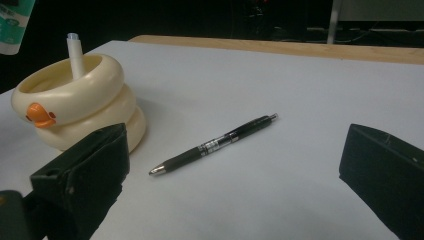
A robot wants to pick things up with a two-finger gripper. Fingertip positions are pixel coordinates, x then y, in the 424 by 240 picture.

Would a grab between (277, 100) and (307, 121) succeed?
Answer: No

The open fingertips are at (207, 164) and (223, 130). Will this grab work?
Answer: No

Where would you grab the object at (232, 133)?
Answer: [[212, 136], [226, 155]]

